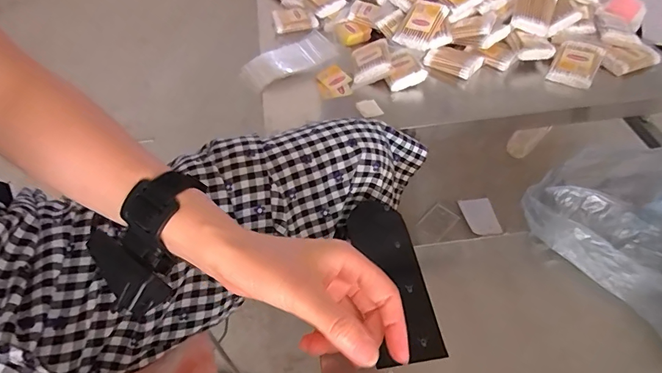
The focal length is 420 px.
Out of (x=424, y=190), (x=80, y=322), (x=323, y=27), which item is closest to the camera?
(x=80, y=322)

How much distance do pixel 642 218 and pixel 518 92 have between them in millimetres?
279

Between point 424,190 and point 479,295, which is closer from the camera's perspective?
point 479,295

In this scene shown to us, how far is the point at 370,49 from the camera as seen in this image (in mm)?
648

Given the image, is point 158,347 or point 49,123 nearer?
point 49,123

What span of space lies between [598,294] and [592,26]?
18.04 inches

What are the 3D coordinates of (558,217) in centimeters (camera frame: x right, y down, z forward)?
(21.7, 3.0, 40.7)

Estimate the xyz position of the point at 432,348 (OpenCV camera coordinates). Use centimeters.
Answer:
(8.6, 13.7, 35.5)

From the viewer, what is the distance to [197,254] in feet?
0.94

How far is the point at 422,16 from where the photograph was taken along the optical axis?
2.112 feet

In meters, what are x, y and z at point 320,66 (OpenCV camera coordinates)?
(-0.017, -0.180, 0.646)

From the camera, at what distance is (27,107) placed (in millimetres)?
292

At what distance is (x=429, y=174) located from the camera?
3.583ft

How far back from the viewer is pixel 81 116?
30.5 cm

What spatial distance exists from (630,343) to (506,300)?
9.8 centimetres

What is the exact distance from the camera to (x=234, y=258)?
0.890 ft

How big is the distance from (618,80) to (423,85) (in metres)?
0.28

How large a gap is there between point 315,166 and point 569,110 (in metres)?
0.39

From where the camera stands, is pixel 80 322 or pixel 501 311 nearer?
pixel 80 322

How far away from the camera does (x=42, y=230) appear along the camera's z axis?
34.6 centimetres

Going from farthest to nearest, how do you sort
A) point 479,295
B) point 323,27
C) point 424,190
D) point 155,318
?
point 424,190 → point 323,27 → point 479,295 → point 155,318

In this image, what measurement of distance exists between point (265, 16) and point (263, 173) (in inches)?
19.90

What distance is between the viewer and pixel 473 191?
1064 millimetres
